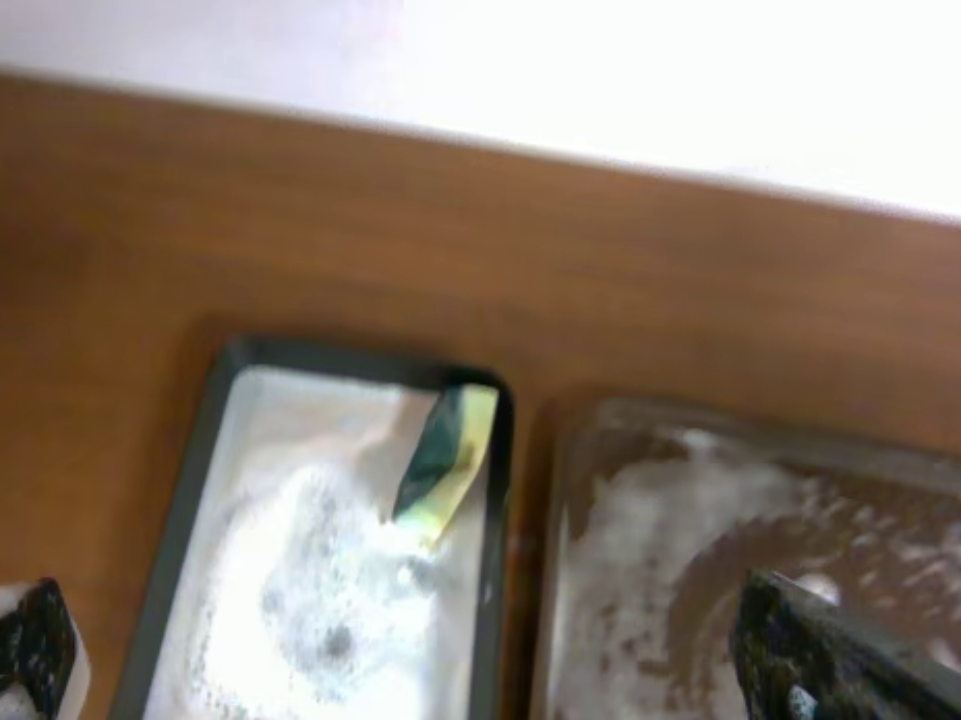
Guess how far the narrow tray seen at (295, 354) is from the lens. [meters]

0.437 m

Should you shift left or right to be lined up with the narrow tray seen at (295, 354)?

left

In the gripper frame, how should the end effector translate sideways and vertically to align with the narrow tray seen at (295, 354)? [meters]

0.072 m to the left, then 0.109 m down

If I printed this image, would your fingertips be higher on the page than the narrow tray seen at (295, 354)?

no

